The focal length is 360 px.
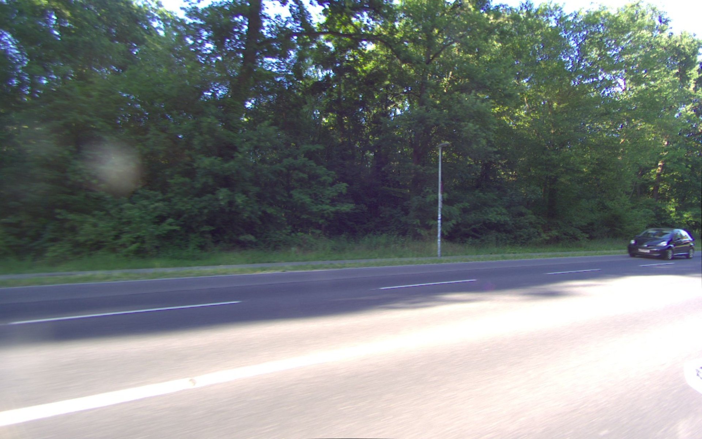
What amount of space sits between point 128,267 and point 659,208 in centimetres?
4732

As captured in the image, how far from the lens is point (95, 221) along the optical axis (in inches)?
482

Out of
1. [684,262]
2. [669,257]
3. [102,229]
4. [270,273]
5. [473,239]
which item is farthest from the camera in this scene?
[473,239]

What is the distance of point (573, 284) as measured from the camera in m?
8.38

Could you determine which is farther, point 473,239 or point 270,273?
point 473,239

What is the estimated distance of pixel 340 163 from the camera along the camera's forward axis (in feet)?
72.7

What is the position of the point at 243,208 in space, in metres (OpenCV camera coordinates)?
(-4.39, -0.54, 14.39)

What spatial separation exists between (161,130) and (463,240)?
16.2 m

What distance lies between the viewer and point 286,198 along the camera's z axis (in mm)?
18025

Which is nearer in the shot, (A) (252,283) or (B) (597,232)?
(A) (252,283)

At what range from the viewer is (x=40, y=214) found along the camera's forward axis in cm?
1259

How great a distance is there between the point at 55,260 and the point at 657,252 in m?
25.7

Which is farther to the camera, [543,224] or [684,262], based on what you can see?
[543,224]

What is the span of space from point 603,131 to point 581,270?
16.1 metres

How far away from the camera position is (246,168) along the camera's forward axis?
1751 cm

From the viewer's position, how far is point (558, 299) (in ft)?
22.4

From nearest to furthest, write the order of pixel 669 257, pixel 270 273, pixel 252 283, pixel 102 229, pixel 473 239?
pixel 252 283
pixel 270 273
pixel 102 229
pixel 669 257
pixel 473 239

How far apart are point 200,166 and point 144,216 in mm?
2639

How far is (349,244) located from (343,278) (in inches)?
362

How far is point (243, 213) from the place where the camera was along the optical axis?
1416 centimetres

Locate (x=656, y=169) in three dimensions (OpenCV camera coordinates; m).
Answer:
(35.63, -5.89, 42.40)

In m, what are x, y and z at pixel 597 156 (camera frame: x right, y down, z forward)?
(15.44, -3.99, 22.83)

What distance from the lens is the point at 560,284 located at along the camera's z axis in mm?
8373
